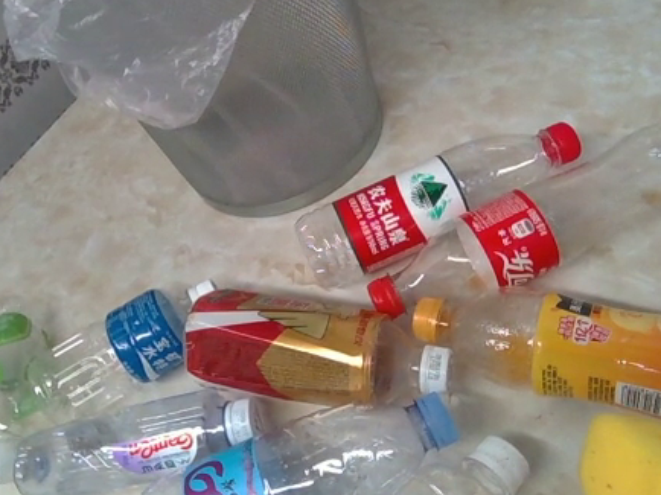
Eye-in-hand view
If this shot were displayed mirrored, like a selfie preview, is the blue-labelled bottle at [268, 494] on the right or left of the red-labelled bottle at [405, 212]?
right
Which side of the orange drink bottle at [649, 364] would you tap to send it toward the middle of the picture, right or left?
right
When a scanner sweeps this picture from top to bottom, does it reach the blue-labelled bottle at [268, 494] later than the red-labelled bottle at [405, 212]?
yes
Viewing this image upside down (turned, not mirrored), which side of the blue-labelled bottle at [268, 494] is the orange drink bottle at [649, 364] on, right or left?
left
